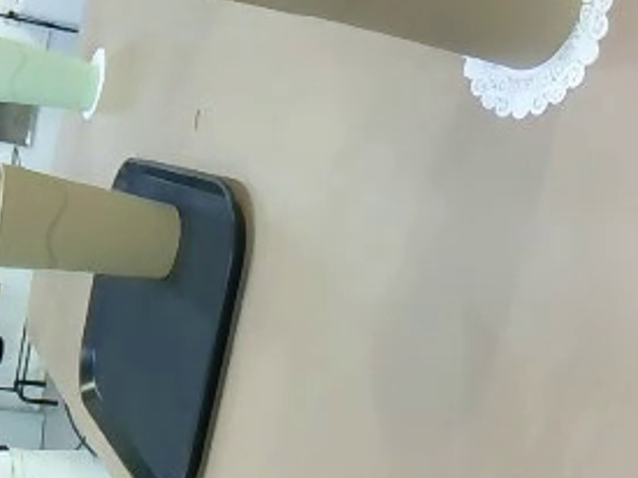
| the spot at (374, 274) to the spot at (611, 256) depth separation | 14.0 cm |
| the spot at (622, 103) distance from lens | 31.8 cm |
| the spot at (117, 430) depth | 76.2 cm |
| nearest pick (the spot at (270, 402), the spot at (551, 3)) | the spot at (551, 3) |
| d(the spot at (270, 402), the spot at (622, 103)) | 30.6 cm |
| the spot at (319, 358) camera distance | 48.8 cm |
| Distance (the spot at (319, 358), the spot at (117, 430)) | 35.1 cm |
